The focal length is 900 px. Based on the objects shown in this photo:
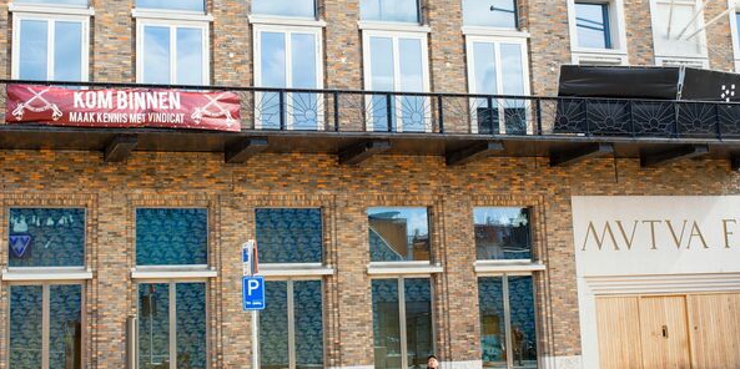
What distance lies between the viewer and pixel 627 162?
20987 millimetres

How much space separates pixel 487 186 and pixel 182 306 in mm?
7049

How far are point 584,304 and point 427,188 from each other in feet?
14.5

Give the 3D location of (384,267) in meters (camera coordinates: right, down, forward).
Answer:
(0.31, 1.74, 18.80)

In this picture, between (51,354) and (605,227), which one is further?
(605,227)

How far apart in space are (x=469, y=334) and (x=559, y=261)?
271cm

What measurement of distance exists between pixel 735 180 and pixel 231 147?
39.9 ft

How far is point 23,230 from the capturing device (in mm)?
16695

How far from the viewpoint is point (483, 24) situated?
20523mm

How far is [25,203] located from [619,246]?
1276 centimetres

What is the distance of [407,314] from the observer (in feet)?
62.0

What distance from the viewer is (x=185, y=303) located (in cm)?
1744

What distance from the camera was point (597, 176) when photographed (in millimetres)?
20682

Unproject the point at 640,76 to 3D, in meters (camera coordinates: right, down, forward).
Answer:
(5.97, -2.38, 20.14)

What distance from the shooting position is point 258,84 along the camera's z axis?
727 inches

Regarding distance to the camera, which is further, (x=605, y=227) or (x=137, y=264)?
(x=605, y=227)

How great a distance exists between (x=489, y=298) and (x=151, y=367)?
7309 millimetres

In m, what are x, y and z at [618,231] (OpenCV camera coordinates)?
(5.60, 1.06, 20.57)

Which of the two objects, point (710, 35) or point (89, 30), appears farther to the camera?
point (710, 35)

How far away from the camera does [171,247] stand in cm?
1757

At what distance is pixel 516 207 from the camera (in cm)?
2010
